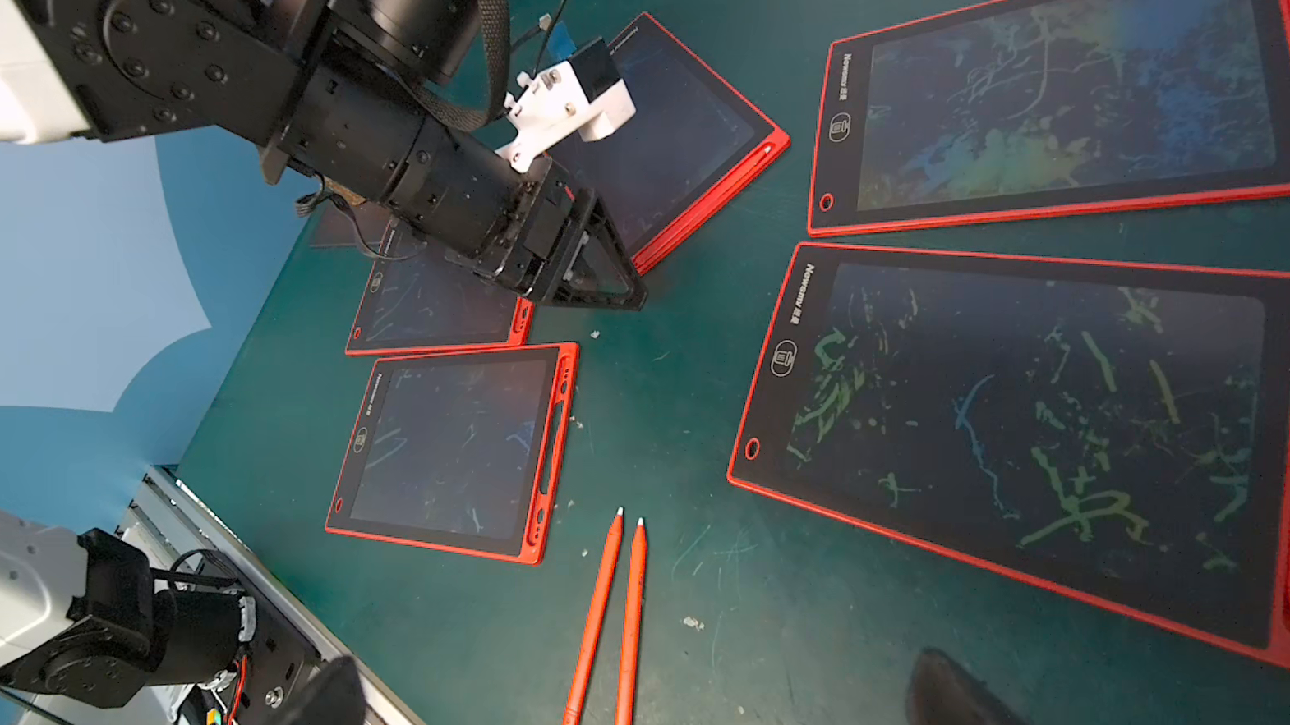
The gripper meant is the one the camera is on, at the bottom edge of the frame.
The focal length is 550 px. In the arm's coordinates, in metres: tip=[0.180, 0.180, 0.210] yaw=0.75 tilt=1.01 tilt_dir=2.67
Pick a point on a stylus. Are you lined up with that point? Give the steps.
Stylus: pixel (614, 539)
Where the gripper would land if lowered straight down: (834, 682)
Offset right in the image ≈ -0.115 m
Offset up in the image ≈ 0.070 m
Image right, in the arm's axes = (cos(yaw), sin(yaw)) = (cos(0.75), sin(0.75)) = (0.732, 0.682)
Image up, in the arm's axes = (-sin(yaw), cos(yaw)) = (-0.682, 0.732)
Move = offset right × image right + offset up × image up = -0.115 × (0.732, 0.682) + 0.070 × (-0.682, 0.732) = (-0.132, -0.027) m
Goal = tip + move = (0.180, 0.180) + (-0.132, -0.027) = (0.048, 0.153) m
Distance to move = √((-0.132)² + (-0.027)²) = 0.135 m
Lined up (within 0.02 m)? 0.135 ≥ 0.02, so no
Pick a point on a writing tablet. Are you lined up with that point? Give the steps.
Writing tablet: pixel (1068, 422)
Where the gripper would land if lowered straight down: (834, 682)
Offset right in the image ≈ 0.115 m
Offset up in the image ≈ 0.097 m
Image right, in the arm's axes = (cos(yaw), sin(yaw)) = (cos(0.75), sin(0.75)) = (0.732, 0.682)
Image up, in the arm's axes = (-sin(yaw), cos(yaw)) = (-0.682, 0.732)
Move = offset right × image right + offset up × image up = 0.115 × (0.732, 0.682) + 0.097 × (-0.682, 0.732) = (0.018, 0.149) m
Goal = tip + move = (0.180, 0.180) + (0.018, 0.149) = (0.198, 0.329) m
Distance to move = √(0.018² + 0.149²) = 0.150 m
Lined up (within 0.02 m)? 0.150 ≥ 0.02, so no
